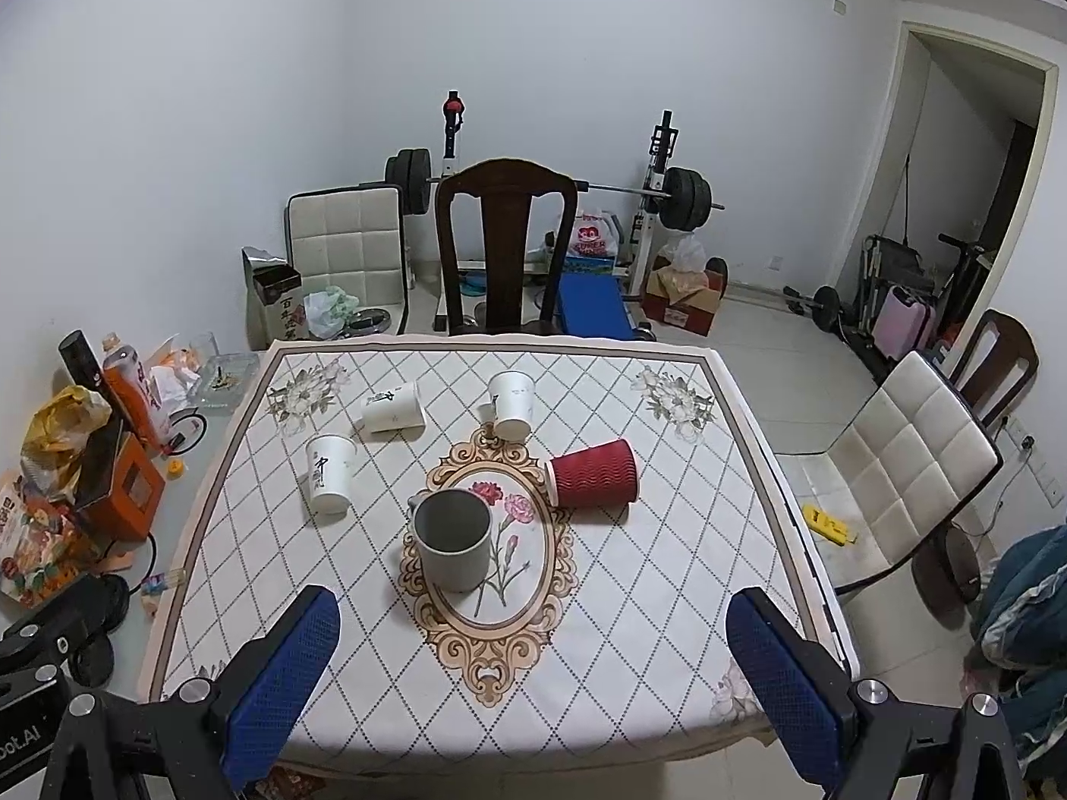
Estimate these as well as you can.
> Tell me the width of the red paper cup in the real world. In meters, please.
0.077 meters.
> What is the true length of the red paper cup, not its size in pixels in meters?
0.116 meters.
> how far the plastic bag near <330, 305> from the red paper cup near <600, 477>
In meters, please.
1.147 meters.
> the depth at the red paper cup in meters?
0.581 meters.
